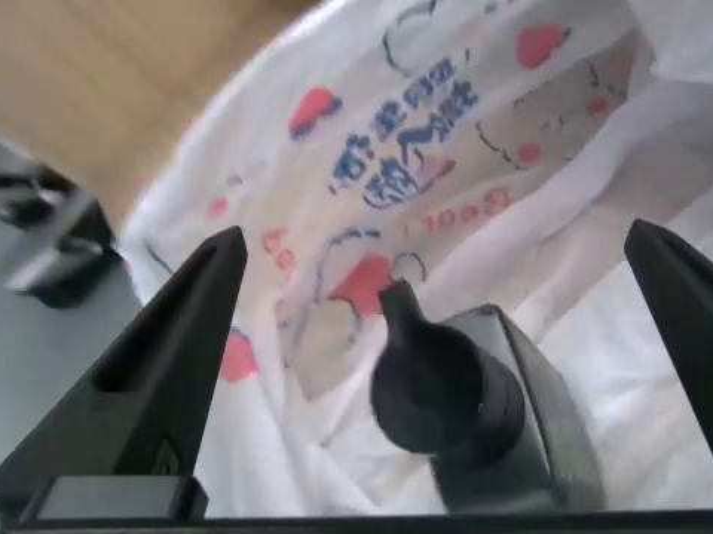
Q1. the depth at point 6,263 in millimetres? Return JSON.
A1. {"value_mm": 1513}

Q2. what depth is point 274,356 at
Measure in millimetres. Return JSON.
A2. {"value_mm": 245}

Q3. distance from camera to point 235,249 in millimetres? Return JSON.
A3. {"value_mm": 118}

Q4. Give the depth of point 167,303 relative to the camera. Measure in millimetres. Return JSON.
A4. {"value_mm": 95}

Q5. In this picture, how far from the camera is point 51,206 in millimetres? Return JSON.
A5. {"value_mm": 1552}

